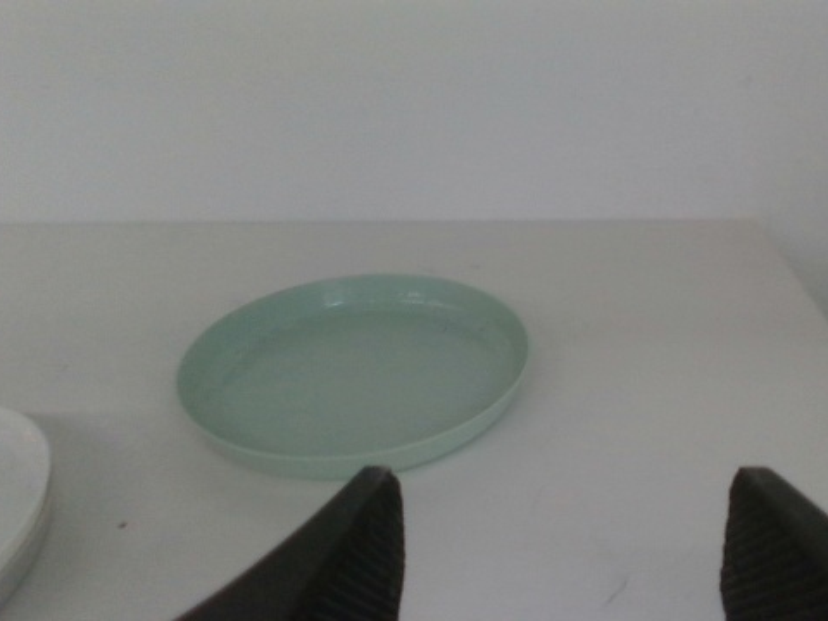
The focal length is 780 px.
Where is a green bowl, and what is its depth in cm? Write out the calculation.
Position in the image: (352, 373)
Edges: (184, 404), (527, 347)
Apparent size = sqrt((527 - 184)^2 + (404 - 347)^2) = 348 px
True size: about 18.4 cm
Depth = focal length * true size / apparent size = 780 * 18.4 / 348 = 41.2 cm
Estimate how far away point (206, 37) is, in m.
0.576
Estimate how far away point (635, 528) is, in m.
0.340
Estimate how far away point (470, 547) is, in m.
0.331
